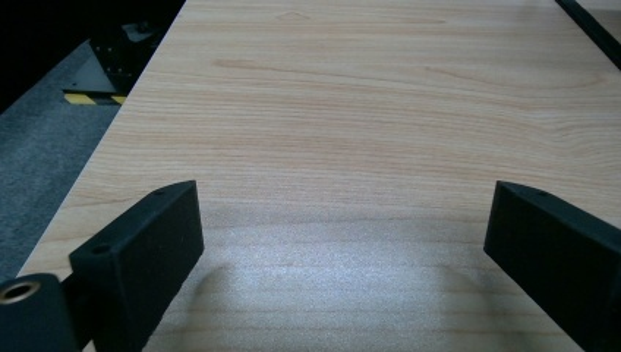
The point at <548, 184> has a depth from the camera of 3 inches.
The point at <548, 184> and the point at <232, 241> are 3 inches apart.
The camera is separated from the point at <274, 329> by 2 inches.
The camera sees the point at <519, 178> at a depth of 3 inches.
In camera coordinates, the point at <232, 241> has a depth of 3 inches.
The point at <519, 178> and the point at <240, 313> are 3 inches apart.
